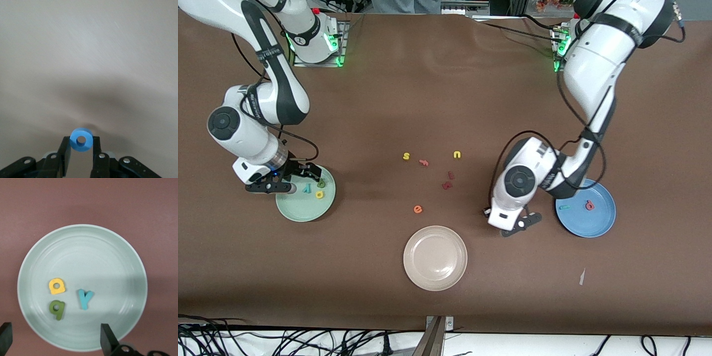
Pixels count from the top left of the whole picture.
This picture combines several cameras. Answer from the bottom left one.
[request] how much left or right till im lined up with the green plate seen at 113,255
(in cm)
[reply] 8.4 centimetres to the right.
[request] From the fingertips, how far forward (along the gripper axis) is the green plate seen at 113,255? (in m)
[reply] 0.084 metres.
